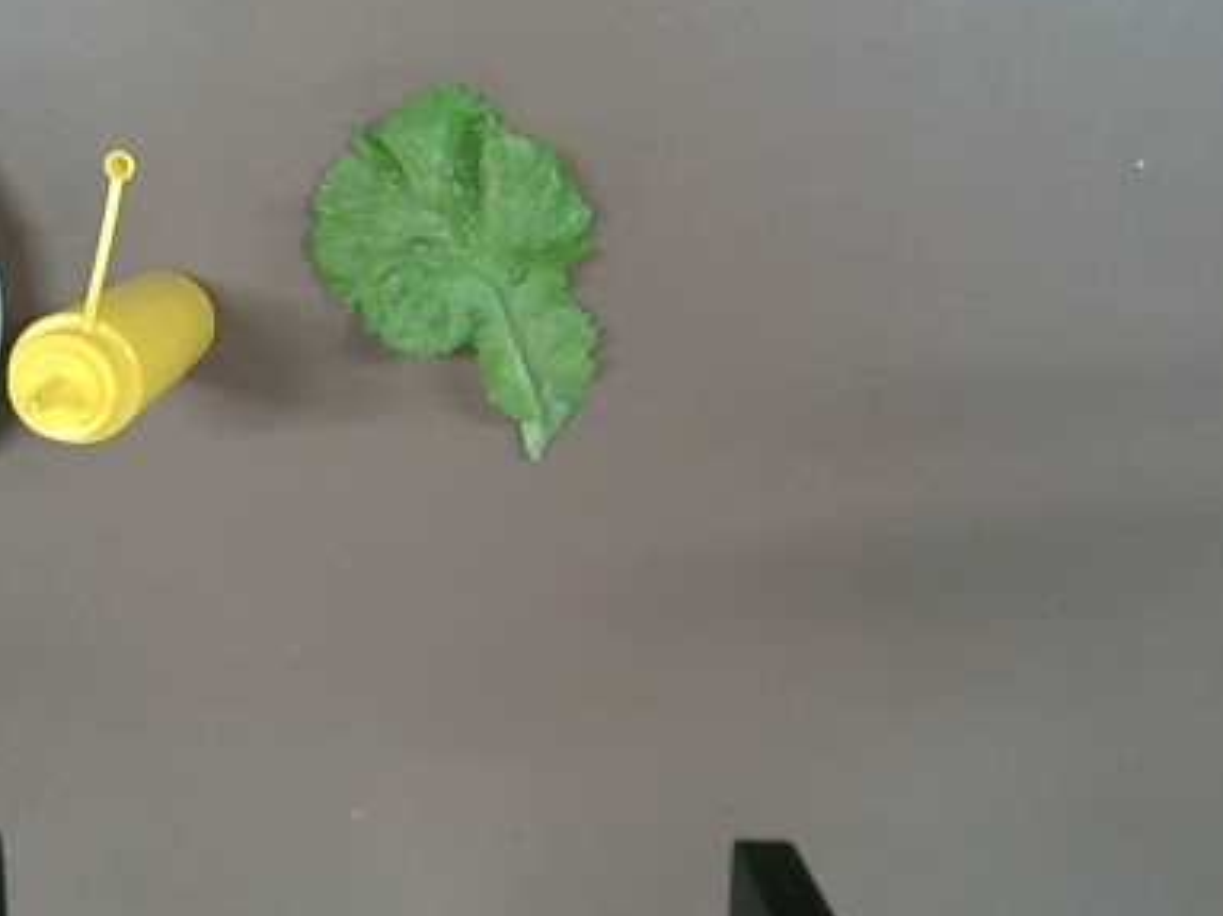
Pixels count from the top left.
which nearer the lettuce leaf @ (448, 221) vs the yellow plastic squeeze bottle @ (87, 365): yellow plastic squeeze bottle
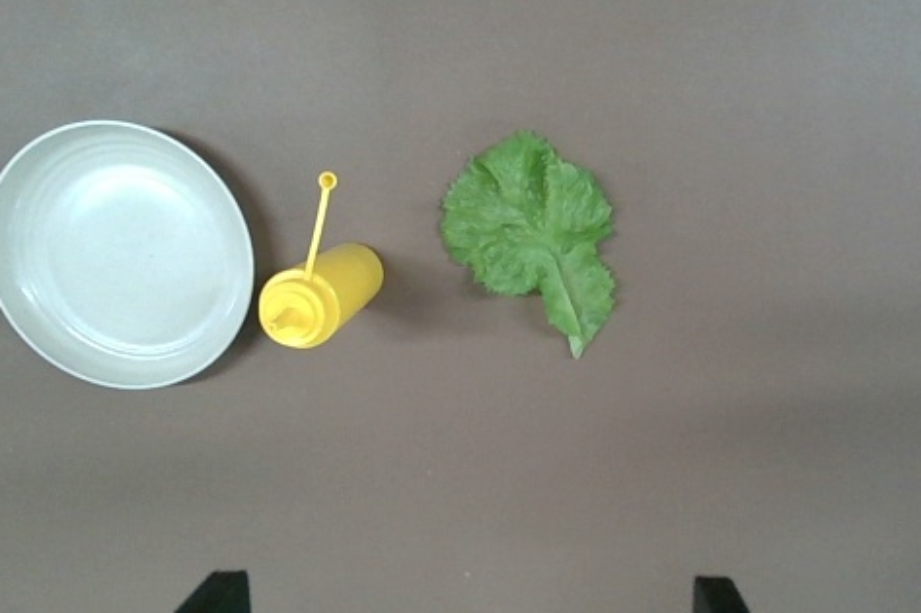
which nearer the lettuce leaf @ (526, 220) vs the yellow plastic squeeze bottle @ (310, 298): yellow plastic squeeze bottle
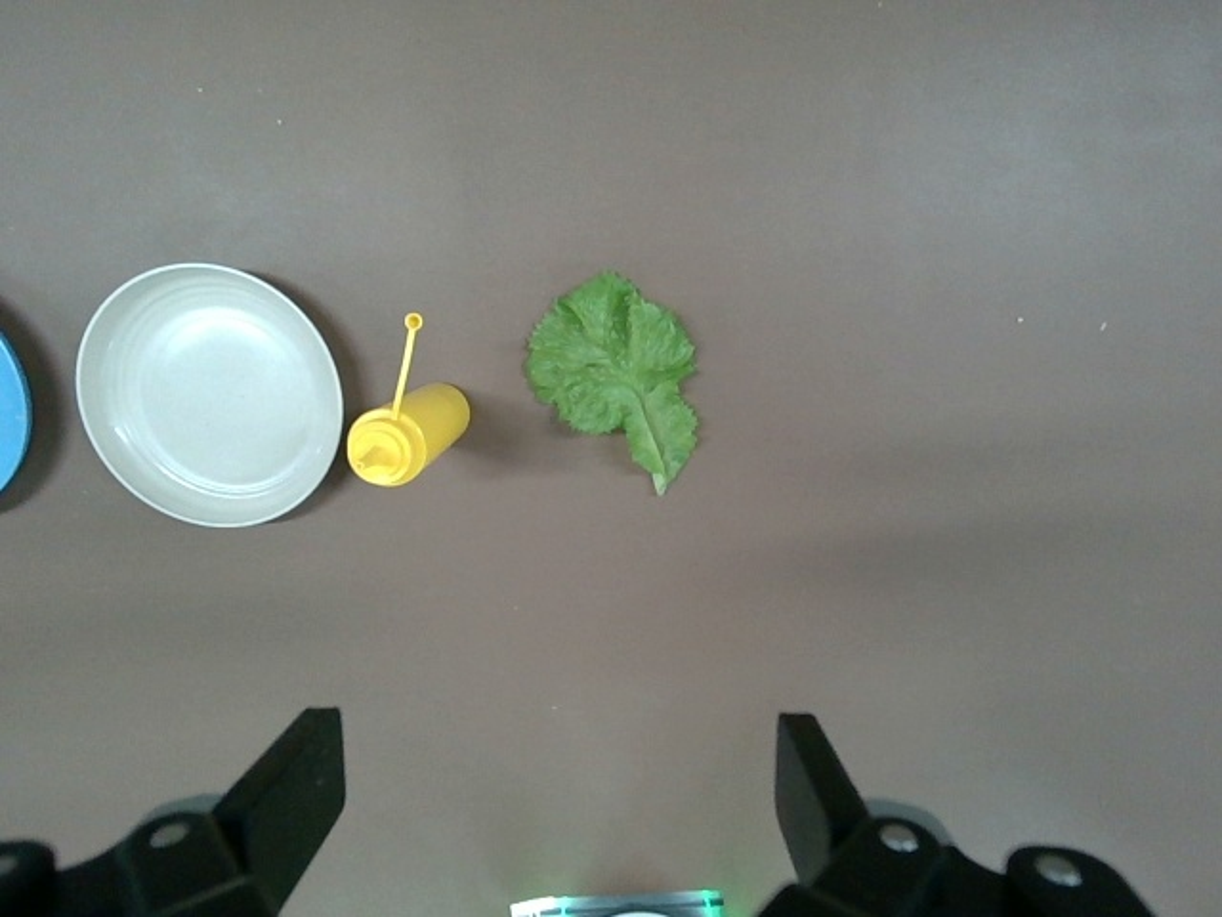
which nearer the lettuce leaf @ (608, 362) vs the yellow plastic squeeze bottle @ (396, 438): yellow plastic squeeze bottle
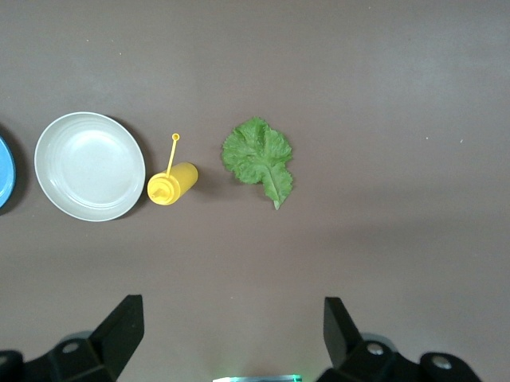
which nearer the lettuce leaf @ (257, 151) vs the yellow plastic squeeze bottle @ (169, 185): yellow plastic squeeze bottle
